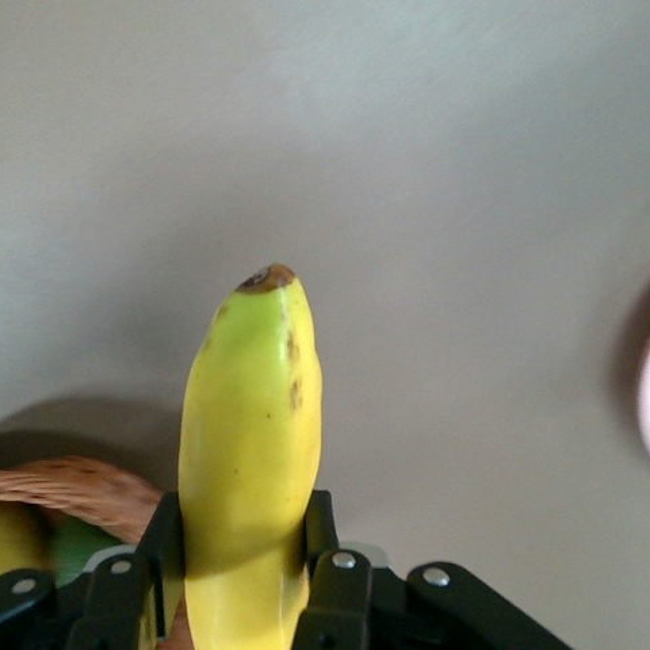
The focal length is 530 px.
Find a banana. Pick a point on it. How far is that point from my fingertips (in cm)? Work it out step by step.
Where the fingertips would meet: at (244, 517), depth: about 16.4 cm
Banana: at (251, 432), depth: about 12.6 cm
Ahead = object depth - fingertip depth = 12.6 - 16.4 = -3.8 cm
Right of the fingertips: about 0.4 cm
Down from the fingertips: about -3.4 cm
Straight-line distance = sqrt(ahead^2 + right^2 + down^2) = sqrt((-3.8)^2 + 0.4^2 + (-3.4)^2) = 5.1 cm
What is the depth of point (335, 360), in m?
0.326
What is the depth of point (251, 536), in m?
0.131
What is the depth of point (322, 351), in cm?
32.4
